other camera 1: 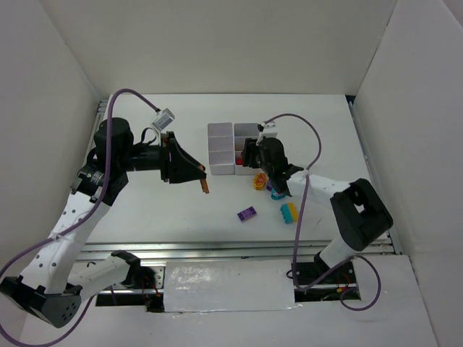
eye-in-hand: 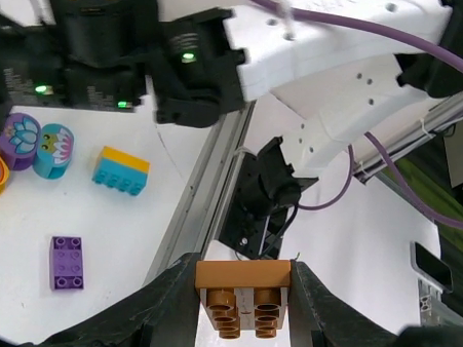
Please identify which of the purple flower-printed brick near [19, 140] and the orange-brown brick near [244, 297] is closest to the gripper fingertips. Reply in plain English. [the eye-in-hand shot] It would be the orange-brown brick.
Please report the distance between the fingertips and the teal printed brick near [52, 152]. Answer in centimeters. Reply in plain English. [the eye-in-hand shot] 42.0 cm.
